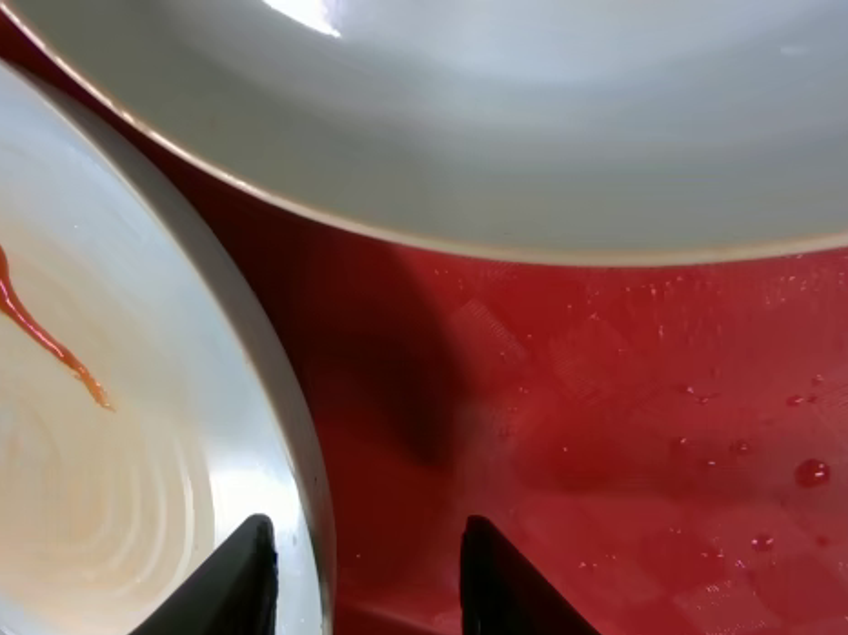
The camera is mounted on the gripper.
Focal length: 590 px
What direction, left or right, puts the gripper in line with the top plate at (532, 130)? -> Horizontally, the top plate at (532, 130) is offset from the gripper to the right.
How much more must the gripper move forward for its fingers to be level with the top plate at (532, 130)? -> The along-axis distance from the fingertips to the top plate at (532, 130) works out to 8 millimetres.
